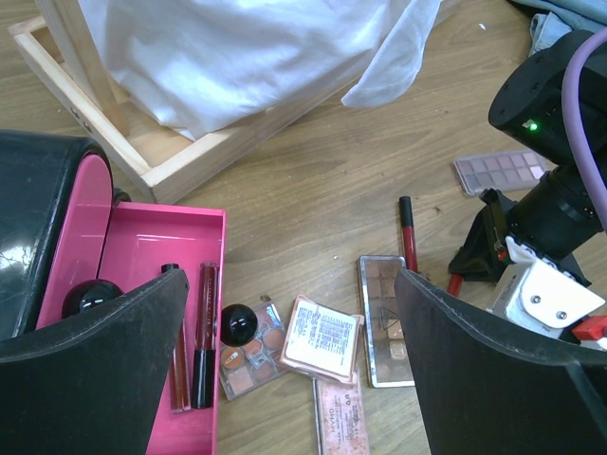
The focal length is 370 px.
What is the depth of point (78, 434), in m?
0.080
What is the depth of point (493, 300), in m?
0.258
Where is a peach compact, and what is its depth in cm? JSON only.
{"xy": [249, 365], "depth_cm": 33.1}
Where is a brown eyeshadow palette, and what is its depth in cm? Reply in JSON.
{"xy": [377, 270], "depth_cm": 38.6}
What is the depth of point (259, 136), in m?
0.415
